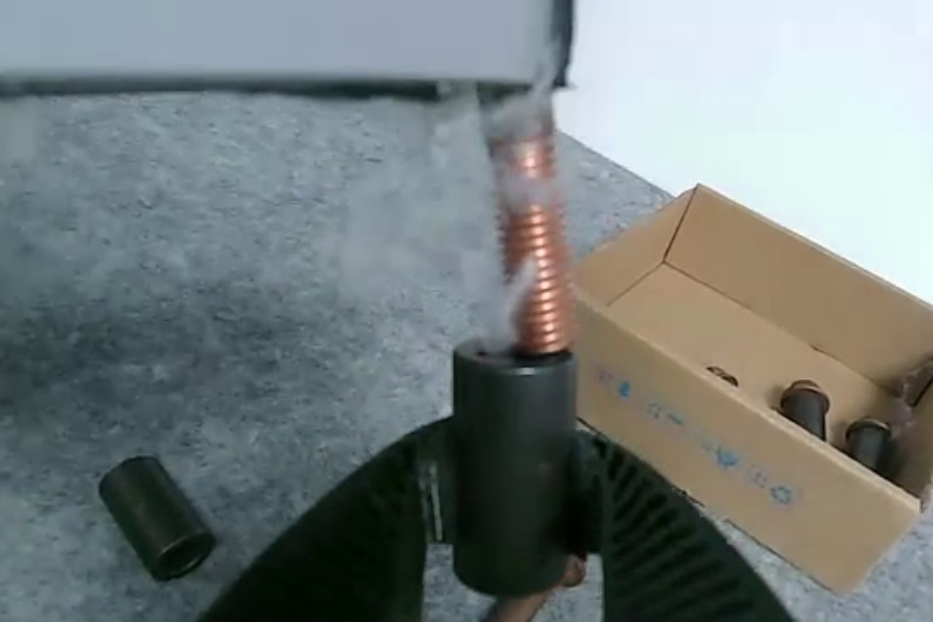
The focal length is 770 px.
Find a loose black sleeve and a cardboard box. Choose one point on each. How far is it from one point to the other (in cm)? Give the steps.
Loose black sleeve: at (158, 519), depth ~ 21.3 cm
Cardboard box: at (707, 435), depth ~ 27.8 cm
Offset across the image ~ 16.3 cm
Depth offset = 27.8 - 21.3 = 6.5 cm
Straight-line distance = sqrt(offset across the image**2 + depth offset**2) = sqrt(16.3**2 + 6.5**2) = 17.5 cm
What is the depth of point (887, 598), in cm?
28.0
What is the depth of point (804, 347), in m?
0.399
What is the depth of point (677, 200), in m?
0.387
